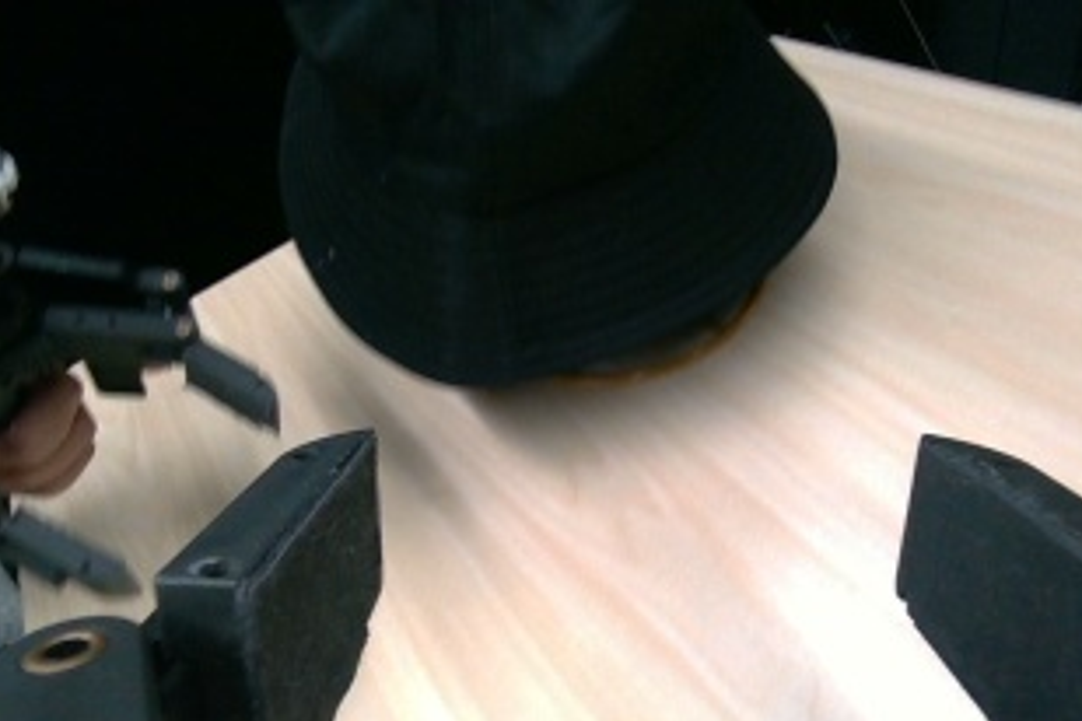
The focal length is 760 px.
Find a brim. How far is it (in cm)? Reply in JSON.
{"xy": [498, 299], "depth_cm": 28.9}
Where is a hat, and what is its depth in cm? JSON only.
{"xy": [558, 155], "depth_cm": 26.4}
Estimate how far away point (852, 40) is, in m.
1.44
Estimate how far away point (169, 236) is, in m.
1.07
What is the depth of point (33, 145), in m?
0.94
